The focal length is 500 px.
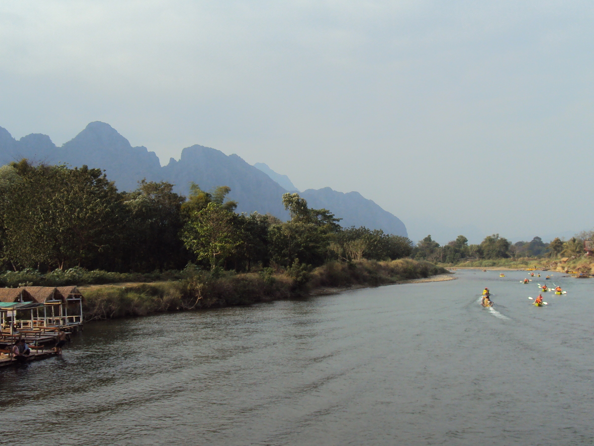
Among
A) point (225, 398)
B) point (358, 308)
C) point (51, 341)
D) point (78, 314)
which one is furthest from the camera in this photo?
point (358, 308)

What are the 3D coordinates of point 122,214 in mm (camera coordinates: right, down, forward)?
(-20719, -1042, 58862)

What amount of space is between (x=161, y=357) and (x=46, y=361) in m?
5.89

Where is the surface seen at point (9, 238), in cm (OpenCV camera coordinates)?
(-2952, 164, 5094)

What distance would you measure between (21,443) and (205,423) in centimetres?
551

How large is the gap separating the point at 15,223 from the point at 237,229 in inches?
1028

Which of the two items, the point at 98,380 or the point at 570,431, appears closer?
the point at 570,431

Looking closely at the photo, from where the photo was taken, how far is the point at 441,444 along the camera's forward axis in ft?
48.7

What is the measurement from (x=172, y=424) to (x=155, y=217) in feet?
176

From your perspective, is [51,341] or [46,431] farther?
[51,341]

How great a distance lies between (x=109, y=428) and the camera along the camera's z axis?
53.1ft

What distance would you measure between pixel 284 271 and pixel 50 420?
50.7 m

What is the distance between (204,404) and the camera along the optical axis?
1878 centimetres

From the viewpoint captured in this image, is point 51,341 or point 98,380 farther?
point 51,341

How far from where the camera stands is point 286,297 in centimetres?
6288

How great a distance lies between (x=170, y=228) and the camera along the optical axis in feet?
227

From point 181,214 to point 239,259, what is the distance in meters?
10.5

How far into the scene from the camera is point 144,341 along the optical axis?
1221 inches

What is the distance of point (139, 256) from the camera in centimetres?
6630

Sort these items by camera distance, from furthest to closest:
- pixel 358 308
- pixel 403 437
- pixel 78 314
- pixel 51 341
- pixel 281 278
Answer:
pixel 281 278, pixel 358 308, pixel 78 314, pixel 51 341, pixel 403 437

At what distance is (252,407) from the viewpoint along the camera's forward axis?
60.3 ft

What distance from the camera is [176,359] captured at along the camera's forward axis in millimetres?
26001

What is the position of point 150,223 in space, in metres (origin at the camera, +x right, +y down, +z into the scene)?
(-19.57, 0.08, 66.29)
